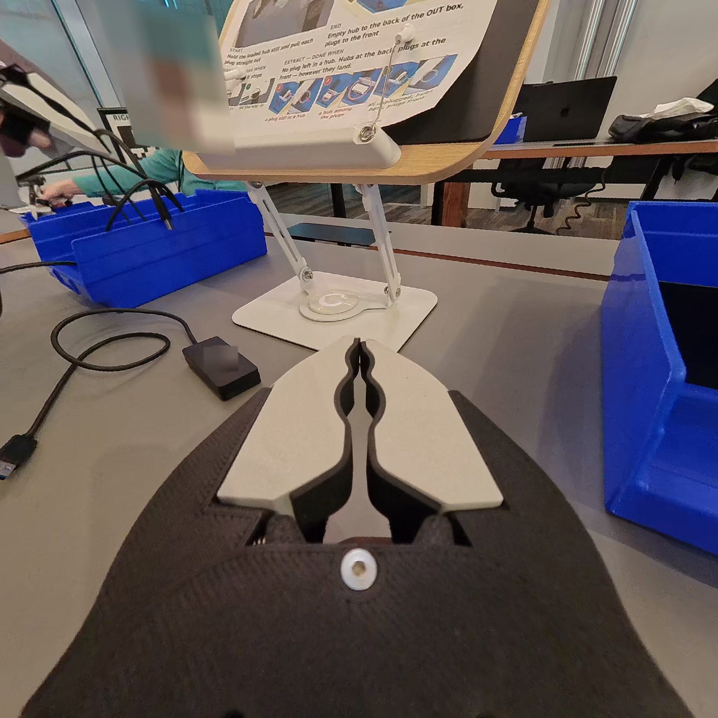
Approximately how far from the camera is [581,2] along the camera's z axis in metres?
2.754

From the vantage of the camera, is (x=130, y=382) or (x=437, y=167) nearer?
(x=437, y=167)

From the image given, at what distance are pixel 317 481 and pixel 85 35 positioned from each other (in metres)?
6.036

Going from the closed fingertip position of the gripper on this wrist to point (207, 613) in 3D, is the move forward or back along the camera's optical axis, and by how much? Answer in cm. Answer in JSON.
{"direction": "back", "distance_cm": 10.0}

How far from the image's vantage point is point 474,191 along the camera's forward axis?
3.644 metres

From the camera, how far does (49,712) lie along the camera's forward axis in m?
0.039

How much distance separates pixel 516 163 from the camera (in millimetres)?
1477

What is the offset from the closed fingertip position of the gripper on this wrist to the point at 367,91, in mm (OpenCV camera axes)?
(6, -192, 79)

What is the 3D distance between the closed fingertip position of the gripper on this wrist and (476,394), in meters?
0.146

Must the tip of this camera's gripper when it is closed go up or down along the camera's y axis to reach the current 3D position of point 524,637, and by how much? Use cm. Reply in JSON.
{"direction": "down", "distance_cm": 4.8}

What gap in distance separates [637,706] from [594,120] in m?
2.012

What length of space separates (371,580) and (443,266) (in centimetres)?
46.6

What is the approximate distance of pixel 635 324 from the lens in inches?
7.00

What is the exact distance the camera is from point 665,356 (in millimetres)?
119

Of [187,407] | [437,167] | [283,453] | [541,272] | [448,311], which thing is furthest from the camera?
[541,272]

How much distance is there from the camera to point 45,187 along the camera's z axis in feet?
4.103

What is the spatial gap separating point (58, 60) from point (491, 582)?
5977 mm

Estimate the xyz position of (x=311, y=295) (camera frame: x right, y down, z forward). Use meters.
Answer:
(-0.062, -0.083, 0.396)

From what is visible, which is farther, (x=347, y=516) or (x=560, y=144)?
(x=560, y=144)

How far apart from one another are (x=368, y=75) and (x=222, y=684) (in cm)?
31.8

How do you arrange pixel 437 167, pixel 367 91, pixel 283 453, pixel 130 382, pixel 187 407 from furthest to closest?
1. pixel 130 382
2. pixel 187 407
3. pixel 367 91
4. pixel 437 167
5. pixel 283 453

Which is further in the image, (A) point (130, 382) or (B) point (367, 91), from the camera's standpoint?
(A) point (130, 382)

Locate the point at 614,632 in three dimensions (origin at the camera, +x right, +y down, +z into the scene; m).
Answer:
(0.040, 0.043, 0.047)

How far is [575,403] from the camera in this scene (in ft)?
0.760

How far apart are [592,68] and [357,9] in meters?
4.348

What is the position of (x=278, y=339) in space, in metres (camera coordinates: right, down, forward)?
(-0.090, -0.022, 0.337)

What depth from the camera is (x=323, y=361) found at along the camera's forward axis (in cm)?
10.9
